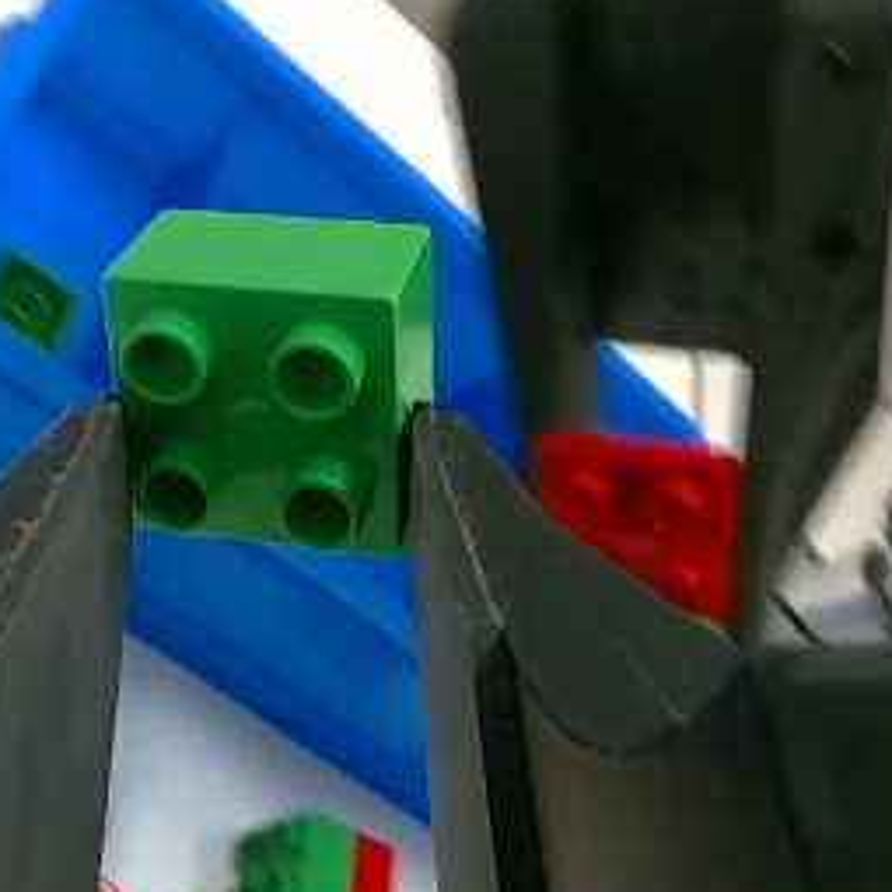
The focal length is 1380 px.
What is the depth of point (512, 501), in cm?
11.2
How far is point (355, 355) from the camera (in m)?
0.136
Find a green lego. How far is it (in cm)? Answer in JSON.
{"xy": [267, 341], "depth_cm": 13.9}
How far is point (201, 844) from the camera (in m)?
0.430
